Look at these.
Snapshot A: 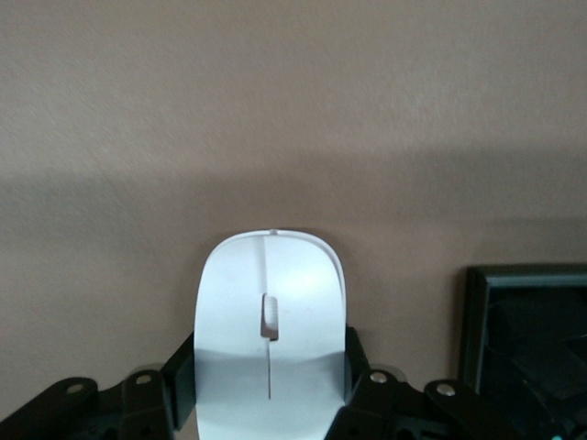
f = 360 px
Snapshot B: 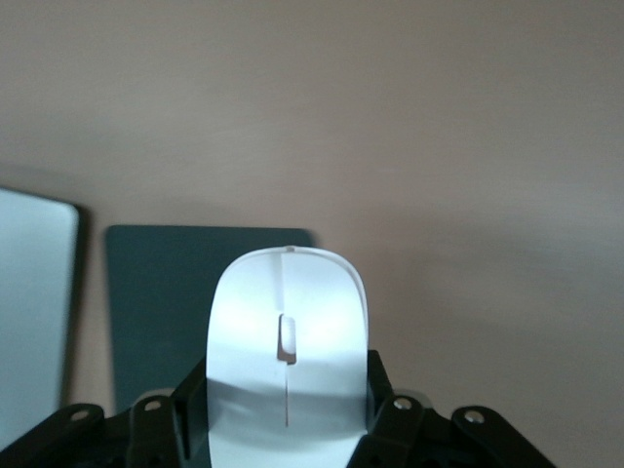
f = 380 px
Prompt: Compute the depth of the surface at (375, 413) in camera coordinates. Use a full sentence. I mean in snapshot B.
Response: The surface at (375, 413) is at a depth of 0.125 m.

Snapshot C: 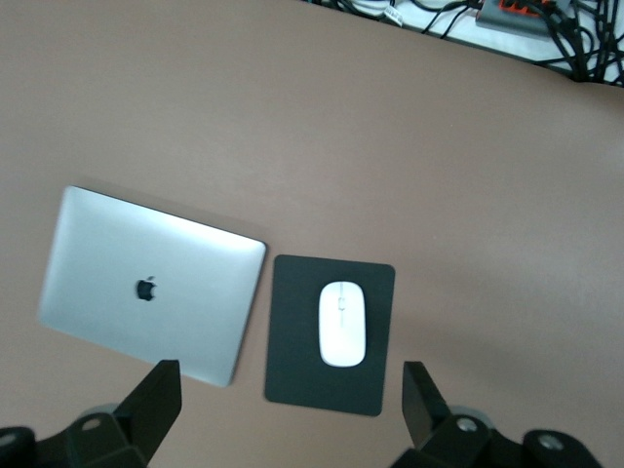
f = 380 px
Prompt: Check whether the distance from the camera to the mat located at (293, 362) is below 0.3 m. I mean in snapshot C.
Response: no

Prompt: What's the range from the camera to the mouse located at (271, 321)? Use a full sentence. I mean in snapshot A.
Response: The camera depth at the mouse located at (271, 321) is 0.142 m.

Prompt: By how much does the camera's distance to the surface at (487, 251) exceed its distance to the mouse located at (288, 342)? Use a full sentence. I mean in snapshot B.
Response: Depth-wise, the surface at (487, 251) exceeds the mouse located at (288, 342) by 0.115 m.

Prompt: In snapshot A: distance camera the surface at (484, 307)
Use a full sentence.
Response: The distance between the lens and the surface at (484, 307) is 0.141 m.

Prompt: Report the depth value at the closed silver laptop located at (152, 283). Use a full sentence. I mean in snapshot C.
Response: From where the picture was taken, the closed silver laptop located at (152, 283) is about 0.529 m away.

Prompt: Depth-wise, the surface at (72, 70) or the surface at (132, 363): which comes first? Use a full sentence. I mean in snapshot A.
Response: From the camera's viewpoint, the closer of the surface at (72, 70) and the surface at (132, 363) is the surface at (72, 70).

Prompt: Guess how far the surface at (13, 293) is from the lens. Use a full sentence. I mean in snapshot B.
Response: The distance between the lens and the surface at (13, 293) is 0.286 m.

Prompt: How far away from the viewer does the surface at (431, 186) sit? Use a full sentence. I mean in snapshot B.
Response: The z-distance from the camera to the surface at (431, 186) is 0.254 m.

